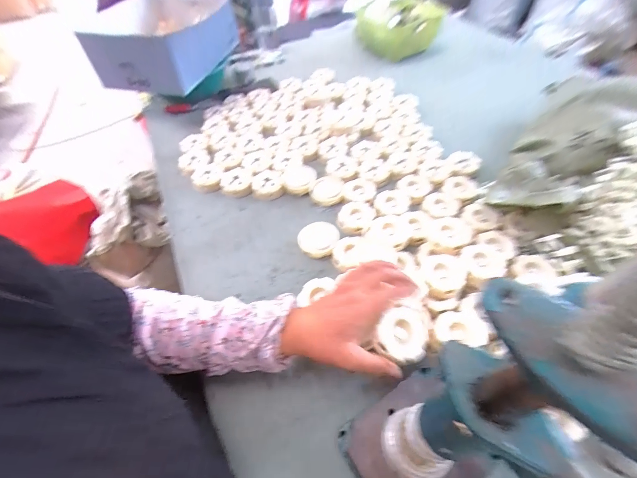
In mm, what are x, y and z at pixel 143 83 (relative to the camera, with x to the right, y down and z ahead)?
(-397, -353, 683)

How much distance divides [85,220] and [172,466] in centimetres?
80.1

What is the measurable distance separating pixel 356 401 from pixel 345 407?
16 millimetres

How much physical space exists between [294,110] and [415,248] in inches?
17.68

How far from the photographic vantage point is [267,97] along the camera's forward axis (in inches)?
32.13

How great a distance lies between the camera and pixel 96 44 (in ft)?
2.166

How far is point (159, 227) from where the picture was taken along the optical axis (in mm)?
686

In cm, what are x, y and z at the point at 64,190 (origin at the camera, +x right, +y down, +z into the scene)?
(-62.9, -11.9, 74.6)

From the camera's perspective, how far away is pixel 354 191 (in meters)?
0.571

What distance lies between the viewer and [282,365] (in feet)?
1.181

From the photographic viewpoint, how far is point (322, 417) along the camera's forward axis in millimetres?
359

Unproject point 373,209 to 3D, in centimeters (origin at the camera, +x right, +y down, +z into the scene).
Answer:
(10.1, -5.3, 54.7)

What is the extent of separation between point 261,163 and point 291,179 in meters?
0.080

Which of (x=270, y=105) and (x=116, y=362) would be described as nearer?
(x=116, y=362)

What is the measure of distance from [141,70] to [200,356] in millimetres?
653

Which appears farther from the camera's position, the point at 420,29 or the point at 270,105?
the point at 420,29

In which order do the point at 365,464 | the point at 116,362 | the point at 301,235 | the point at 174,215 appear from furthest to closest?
the point at 174,215 → the point at 301,235 → the point at 365,464 → the point at 116,362

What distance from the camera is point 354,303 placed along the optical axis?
336 mm

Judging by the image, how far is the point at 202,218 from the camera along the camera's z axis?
55.7cm

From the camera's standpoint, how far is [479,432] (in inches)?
6.05

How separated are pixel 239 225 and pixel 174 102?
18.78 inches

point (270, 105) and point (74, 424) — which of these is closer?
point (74, 424)

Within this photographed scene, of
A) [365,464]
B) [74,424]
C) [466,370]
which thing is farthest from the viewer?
[365,464]
